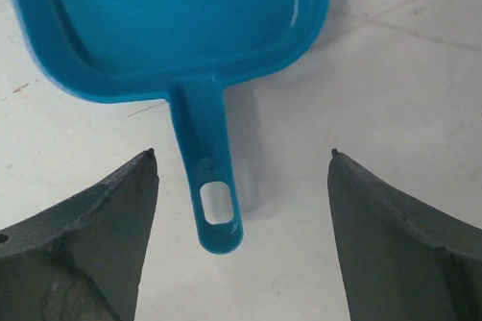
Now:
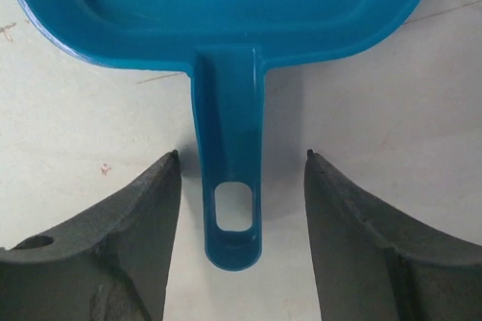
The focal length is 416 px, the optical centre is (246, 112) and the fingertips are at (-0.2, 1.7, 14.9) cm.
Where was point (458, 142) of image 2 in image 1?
[384, 126]
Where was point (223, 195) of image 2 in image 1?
[209, 196]
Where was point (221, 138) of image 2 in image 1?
[198, 148]
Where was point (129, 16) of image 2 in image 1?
[116, 66]
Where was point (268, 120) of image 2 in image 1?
[233, 129]
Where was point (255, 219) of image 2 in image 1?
[236, 210]
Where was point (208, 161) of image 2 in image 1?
[191, 167]
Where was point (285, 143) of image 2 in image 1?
[251, 147]
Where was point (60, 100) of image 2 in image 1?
[68, 138]
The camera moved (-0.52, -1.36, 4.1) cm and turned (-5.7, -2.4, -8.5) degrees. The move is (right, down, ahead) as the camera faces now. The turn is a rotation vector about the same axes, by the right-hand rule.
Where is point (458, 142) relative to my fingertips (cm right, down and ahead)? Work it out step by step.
Same point in image 1: (384, 126)
Lens distortion: small
With the camera's turn undone = (384, 126) rotated by (5.7, 2.4, 8.5) degrees = (403, 106)
Shift in x = 403 − 458 = -55 px
Pixels from centre = 403 − 246 = 157 px
Depth = (focal length × move right − pixels from centre × move ahead) ÷ shift = (416 × (-0.52) − 157 × 4.1) ÷ (-55) = (-216.32 − 643.7) ÷ (-55) = -860.02 ÷ (-55) = 15.6 cm
Right of the camera = (x − centre x) × depth ÷ focal length = (458 − 246) × 15.6 ÷ 416 = 7.9 cm
Down from the camera = (y − centre y) × depth ÷ focal length = (142 − 112) × 15.6 ÷ 416 = 1.1 cm
From the fingertips = (right, down, depth) − fingertips = (7.9, 1.1, 15.6) − (-0.2, 1.7, 14.9) = (8.1, -0.6, 0.7) cm
Is that point where the fingertips would close? no
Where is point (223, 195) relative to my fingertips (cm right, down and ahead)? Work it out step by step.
Same point in image 1: (209, 196)
Lens distortion: small
With the camera's turn undone = (209, 196) rotated by (5.7, 2.4, 8.5) degrees = (218, 149)
Shift in y = 149 − 195 = -46 px
Pixels from centre = 149 − 112 = 37 px
Depth = (focal length × move down − pixels from centre × move ahead) ÷ shift = (416 × (-1.36) − 37 × 4.1) ÷ (-46) = (-565.76 − 151.7) ÷ (-46) = -717.46 ÷ (-46) = 15.6 cm
Right of the camera = (x − centre x) × depth ÷ focal length = (223 − 246) × 15.6 ÷ 416 = -0.9 cm
Down from the camera = (y − centre y) × depth ÷ focal length = (195 − 112) × 15.6 ÷ 416 = 3.1 cm
From the fingertips = (right, down, depth) − fingertips = (-0.9, 3.1, 15.6) − (-0.2, 1.7, 14.9) = (-0.7, 1.4, 0.7) cm
Is that point where the fingertips would close? maybe
